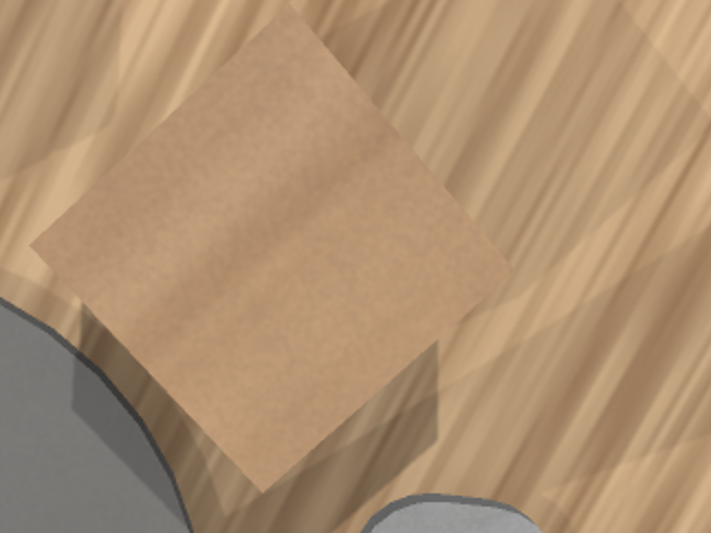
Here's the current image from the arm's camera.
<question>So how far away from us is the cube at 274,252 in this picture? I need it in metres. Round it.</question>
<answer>0.08m</answer>
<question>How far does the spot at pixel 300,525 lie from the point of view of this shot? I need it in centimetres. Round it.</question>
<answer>12cm</answer>
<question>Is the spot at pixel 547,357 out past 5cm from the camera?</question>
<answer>yes</answer>
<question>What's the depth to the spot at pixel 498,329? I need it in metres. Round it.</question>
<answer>0.12m</answer>
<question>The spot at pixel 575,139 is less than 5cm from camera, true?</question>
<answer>no</answer>
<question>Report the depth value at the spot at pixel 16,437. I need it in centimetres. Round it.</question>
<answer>11cm</answer>
